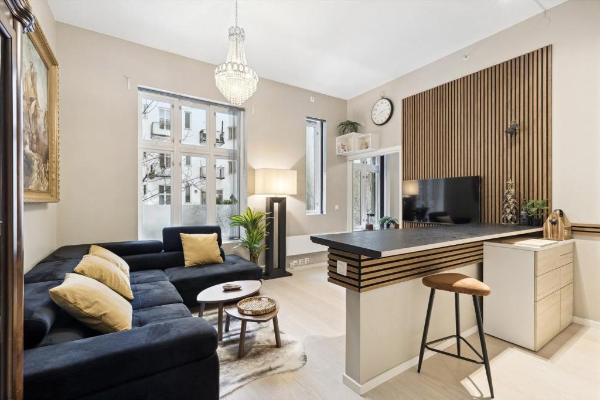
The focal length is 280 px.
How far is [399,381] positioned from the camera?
6.31 ft

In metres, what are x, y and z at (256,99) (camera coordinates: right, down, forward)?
(-0.72, -1.69, 4.66)

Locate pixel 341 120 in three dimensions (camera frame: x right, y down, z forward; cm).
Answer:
(85, -162, 570)

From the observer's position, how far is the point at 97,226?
11.4 feet

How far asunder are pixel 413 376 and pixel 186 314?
5.79 ft

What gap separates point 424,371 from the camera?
202cm

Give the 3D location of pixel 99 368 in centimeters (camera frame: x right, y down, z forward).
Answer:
(-87, 73, 121)

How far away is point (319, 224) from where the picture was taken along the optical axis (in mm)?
5367

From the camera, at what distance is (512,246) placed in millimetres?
2395

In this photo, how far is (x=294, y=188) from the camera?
459cm

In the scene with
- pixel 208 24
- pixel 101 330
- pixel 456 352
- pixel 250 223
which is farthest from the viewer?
pixel 250 223

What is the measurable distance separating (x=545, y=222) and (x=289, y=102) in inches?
157

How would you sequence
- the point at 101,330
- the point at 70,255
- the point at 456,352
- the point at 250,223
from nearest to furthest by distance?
the point at 101,330 < the point at 456,352 < the point at 70,255 < the point at 250,223

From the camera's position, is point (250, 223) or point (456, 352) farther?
point (250, 223)

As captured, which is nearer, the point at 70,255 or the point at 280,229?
the point at 70,255

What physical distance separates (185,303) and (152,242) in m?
0.99

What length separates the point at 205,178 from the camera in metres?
4.35

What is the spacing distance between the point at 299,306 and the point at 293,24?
3332mm

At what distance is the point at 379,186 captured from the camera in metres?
7.15

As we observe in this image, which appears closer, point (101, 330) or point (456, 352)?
point (101, 330)

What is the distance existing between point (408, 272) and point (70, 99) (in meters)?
4.13

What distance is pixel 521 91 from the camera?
329 cm

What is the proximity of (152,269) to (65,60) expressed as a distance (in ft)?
8.82
